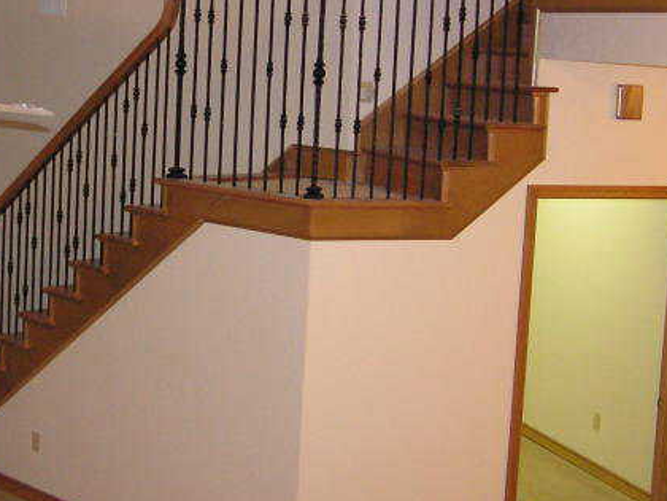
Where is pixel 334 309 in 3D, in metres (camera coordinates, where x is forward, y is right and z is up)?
(6.13, 0.00, -0.28)

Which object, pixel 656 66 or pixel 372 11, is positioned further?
pixel 372 11

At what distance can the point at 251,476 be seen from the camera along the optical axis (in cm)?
645

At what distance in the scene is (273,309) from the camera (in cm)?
623

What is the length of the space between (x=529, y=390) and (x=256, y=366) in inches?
142

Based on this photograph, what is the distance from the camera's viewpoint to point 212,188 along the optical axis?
20.8 ft

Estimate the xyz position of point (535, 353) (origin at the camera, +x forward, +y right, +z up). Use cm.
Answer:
(930, 143, -73)

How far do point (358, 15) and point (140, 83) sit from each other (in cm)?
152

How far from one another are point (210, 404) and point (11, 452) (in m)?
1.84

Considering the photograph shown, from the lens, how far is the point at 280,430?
20.6ft

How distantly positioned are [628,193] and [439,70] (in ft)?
4.71

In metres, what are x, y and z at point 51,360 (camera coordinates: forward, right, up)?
(7.48, -1.65, -0.64)

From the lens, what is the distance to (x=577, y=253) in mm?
8673

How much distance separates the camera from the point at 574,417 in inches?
351

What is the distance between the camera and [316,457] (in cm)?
624

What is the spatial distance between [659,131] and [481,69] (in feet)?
3.80

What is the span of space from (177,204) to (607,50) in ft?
7.43

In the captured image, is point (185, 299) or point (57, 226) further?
point (57, 226)

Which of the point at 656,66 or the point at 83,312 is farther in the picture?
the point at 83,312

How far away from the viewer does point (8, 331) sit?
877 cm

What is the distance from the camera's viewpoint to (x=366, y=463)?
6.35 meters
